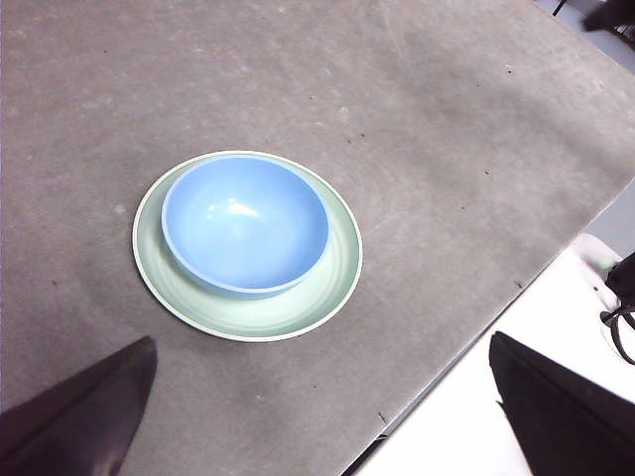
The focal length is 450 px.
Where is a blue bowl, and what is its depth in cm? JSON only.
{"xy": [245, 223], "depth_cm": 42.7}
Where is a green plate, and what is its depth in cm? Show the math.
Pixel: (288, 314)
Edges: (133, 245), (361, 245)
Span in pixels = 361 - 133 = 228 px
Actual span ≈ 20.3 cm
Depth = focal length · actual span / span in pixels = 450 · 20.3 / 228 = 40.1 cm
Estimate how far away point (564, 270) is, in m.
0.52
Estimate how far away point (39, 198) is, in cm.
39.3
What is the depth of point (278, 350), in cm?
37.3
